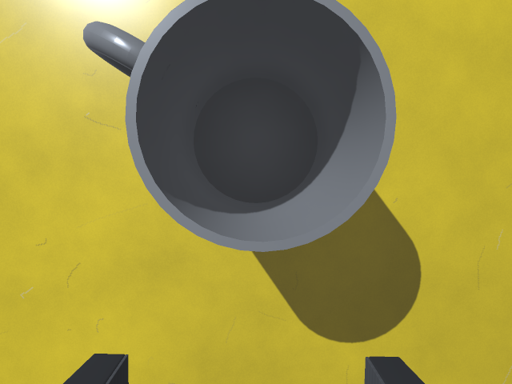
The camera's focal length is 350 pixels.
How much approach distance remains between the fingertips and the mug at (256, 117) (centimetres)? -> Looks like 9.8 centimetres.
